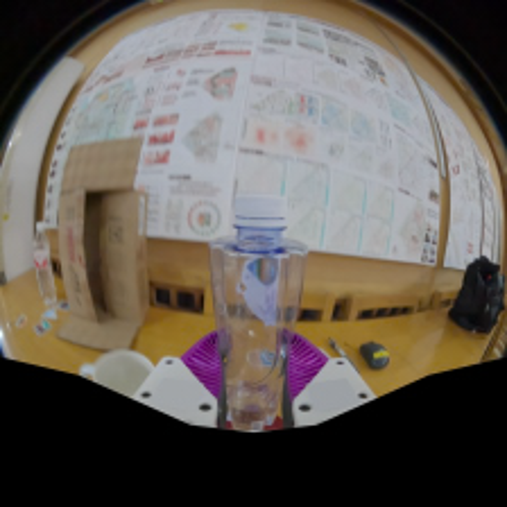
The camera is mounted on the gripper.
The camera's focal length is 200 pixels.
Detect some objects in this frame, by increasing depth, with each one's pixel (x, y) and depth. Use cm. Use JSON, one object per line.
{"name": "white mug", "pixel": [121, 372], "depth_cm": 16.4}
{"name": "cardboard box", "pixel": [102, 247], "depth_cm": 33.8}

